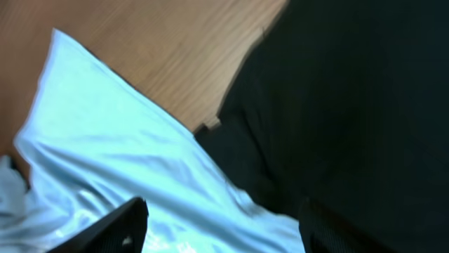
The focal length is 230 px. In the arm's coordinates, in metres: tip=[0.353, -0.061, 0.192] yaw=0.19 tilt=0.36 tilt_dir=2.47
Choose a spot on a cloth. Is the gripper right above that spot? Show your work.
Cloth: pixel (109, 152)
Going straight down, the gripper lands at: (261, 129)
Offset right in the picture ≈ -0.236 m
Offset up in the picture ≈ -0.048 m
Picture right, in the arm's axes = (cos(yaw), sin(yaw)) = (cos(0.19), sin(0.19)) = (0.982, 0.189)
Picture up, in the arm's axes = (-sin(yaw), cos(yaw)) = (-0.189, 0.982)
Move = offset right × picture right + offset up × picture up = -0.236 × (0.982, 0.189) + (-0.048) × (-0.189, 0.982) = (-0.223, -0.092) m
New position = tip + move = (0.353, -0.061) + (-0.223, -0.092) = (0.130, -0.153) m
Length of the move = √((-0.223)² + (-0.092)²) = 0.241 m
Lined up (within 0.02 m)? 0.241 ≥ 0.02, so no
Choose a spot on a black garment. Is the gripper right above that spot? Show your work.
Black garment: pixel (331, 135)
Going straight down, the gripper lands at: (261, 129)
Offset right in the picture ≈ 0.082 m
Offset up in the picture ≈ -0.004 m
Picture right, in the arm's axes = (cos(yaw), sin(yaw)) = (cos(0.19), sin(0.19)) = (0.982, 0.189)
Picture up, in the arm's axes = (-sin(yaw), cos(yaw)) = (-0.189, 0.982)
Move = offset right × picture right + offset up × picture up = 0.082 × (0.982, 0.189) + (-0.004) × (-0.189, 0.982) = (0.081, 0.012) m
New position = tip + move = (0.353, -0.061) + (0.081, 0.012) = (0.434, -0.049) m
Length of the move = √(0.081² + 0.012²) = 0.082 m
Lined up (within 0.02 m)? 0.082 ≥ 0.02, so no
